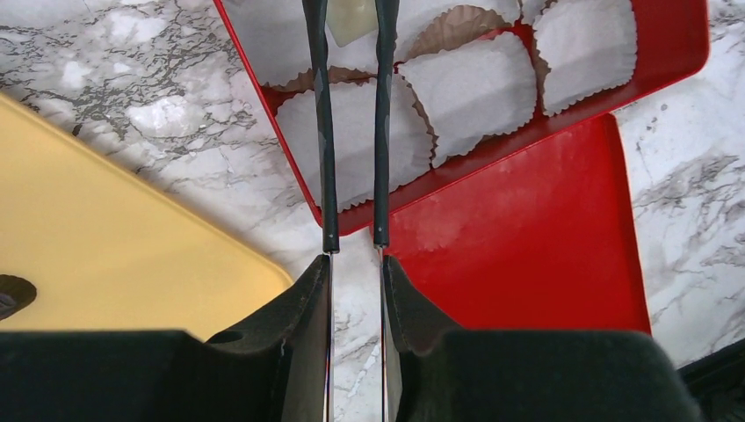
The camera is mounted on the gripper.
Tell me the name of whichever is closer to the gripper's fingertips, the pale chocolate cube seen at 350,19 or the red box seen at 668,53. pale chocolate cube
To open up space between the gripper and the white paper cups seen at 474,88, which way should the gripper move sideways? left
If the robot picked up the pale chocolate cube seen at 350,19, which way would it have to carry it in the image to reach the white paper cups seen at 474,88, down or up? down
